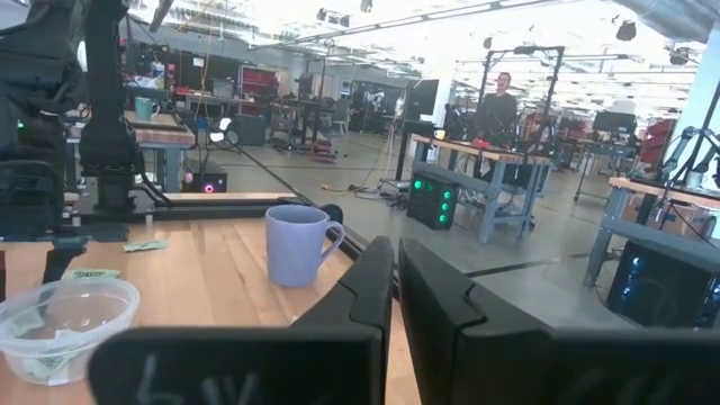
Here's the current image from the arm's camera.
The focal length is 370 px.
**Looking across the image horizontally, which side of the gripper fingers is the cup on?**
left

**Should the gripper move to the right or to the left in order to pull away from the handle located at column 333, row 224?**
right

